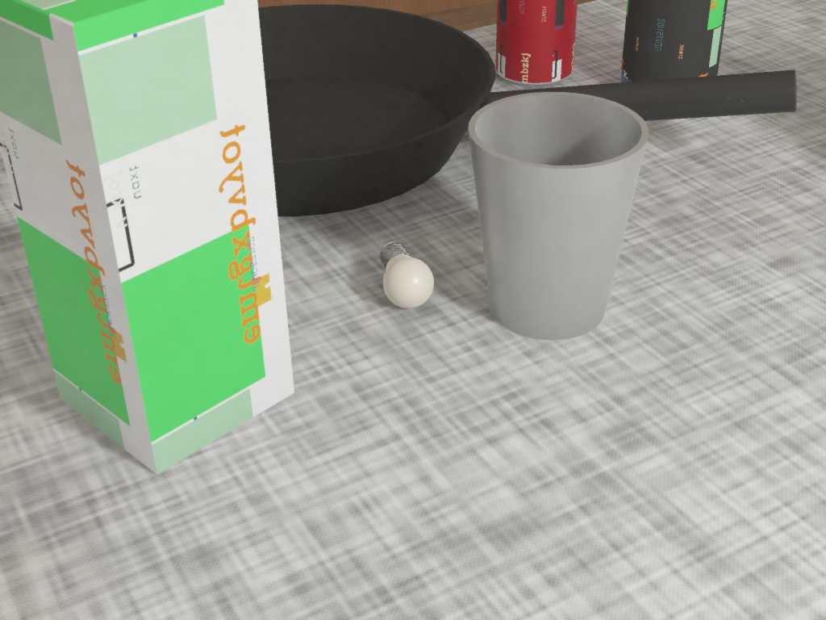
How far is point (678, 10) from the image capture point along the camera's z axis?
2.314 feet

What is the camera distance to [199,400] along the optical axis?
464 mm

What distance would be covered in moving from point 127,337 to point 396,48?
0.404 metres

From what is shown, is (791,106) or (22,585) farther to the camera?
(791,106)

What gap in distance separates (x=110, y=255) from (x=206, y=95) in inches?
2.59

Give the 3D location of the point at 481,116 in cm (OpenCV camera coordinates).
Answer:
(3.1, -8.7, 52.0)

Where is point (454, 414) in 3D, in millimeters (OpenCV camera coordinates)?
(18, 44, 492)

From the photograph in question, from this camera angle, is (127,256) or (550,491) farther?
(550,491)

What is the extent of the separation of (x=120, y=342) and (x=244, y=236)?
0.062 metres

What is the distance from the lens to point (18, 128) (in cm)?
41.9

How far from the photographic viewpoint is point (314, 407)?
1.634 ft

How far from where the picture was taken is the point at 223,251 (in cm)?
44.2

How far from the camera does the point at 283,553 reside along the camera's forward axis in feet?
1.401

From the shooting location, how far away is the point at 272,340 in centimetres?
48.2

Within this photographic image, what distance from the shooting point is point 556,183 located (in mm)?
479

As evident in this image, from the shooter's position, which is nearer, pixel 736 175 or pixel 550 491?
pixel 550 491

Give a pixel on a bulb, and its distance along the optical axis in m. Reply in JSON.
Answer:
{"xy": [405, 277], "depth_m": 0.545}

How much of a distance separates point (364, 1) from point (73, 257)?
312.4 cm
